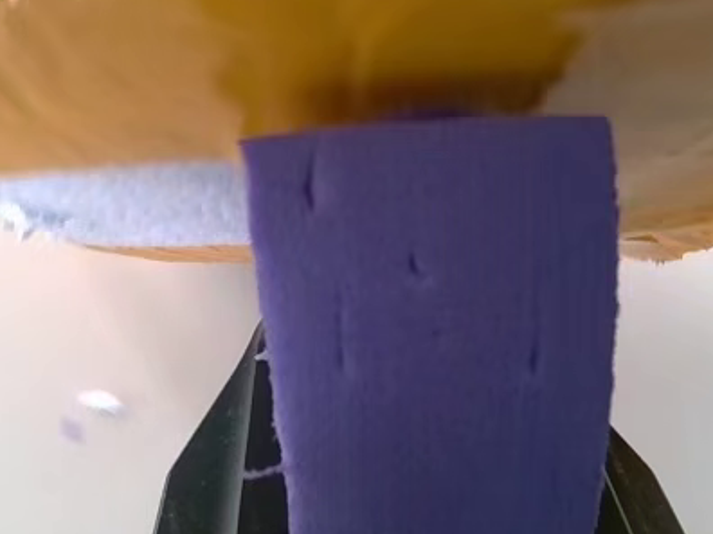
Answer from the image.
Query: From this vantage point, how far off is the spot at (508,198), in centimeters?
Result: 5 cm, roughly.
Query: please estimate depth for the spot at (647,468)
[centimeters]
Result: Roughly 7 cm.
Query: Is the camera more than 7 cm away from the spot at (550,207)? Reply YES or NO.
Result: NO.
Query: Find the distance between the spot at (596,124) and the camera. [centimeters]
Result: Close to 5 cm.
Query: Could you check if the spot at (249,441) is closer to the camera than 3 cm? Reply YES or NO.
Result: NO.
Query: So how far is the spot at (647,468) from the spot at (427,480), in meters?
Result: The distance is about 0.03 m.
